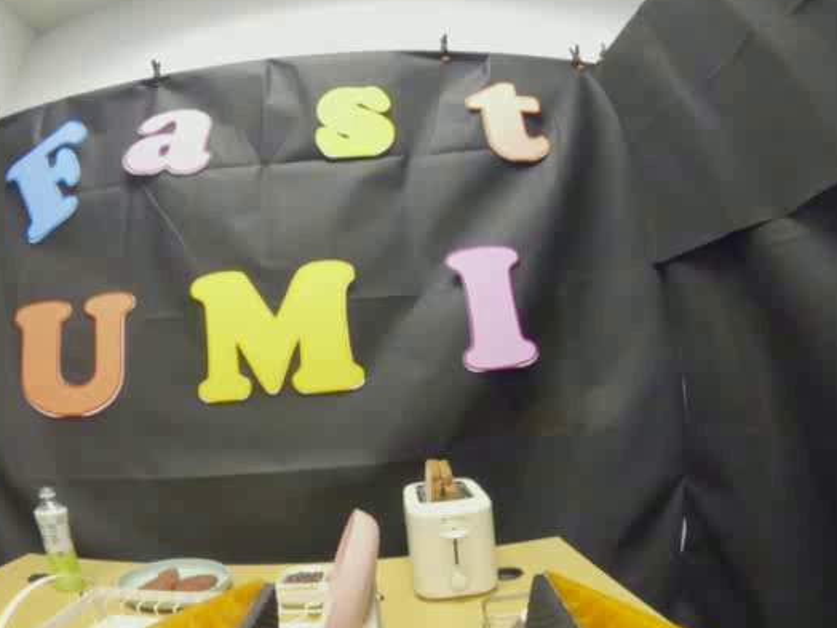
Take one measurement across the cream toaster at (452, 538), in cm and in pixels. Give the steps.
Actual span ≈ 12.4 cm
Endpoints: (407, 543), (493, 534)
Span in the image = √((493 − 407)² + (543 − 534)²) = 86 px
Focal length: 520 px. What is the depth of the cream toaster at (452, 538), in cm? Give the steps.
Distance from the camera = focal length × actual span ÷ span in the image = 520 × 12.4 ÷ 86 = 75.0 cm
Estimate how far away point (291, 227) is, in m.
1.056
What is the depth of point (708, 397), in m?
0.952
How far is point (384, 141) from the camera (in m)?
1.089
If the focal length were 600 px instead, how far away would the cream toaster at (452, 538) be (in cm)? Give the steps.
Distance from the camera = focal length × actual span ÷ span in the image = 600 × 12.4 ÷ 86 = 86.5 cm
